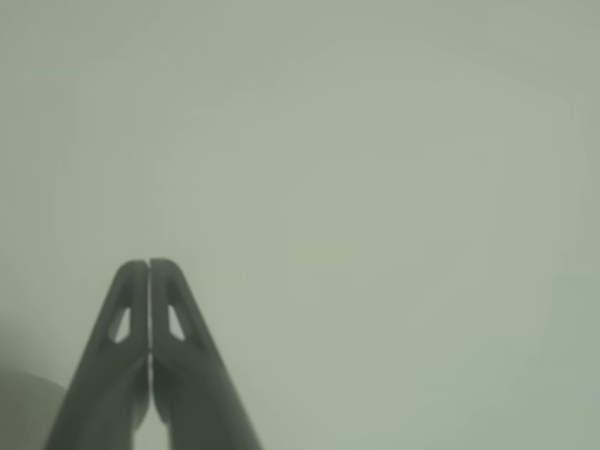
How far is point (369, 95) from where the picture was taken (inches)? Approximately 28.6 in
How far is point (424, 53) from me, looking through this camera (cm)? Approximately 71.6 cm
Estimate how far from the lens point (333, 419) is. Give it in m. Approximately 1.026 m
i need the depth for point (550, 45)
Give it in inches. Approximately 29.4 in
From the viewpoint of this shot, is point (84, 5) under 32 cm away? No
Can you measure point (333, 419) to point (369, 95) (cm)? Approximately 62.7 cm
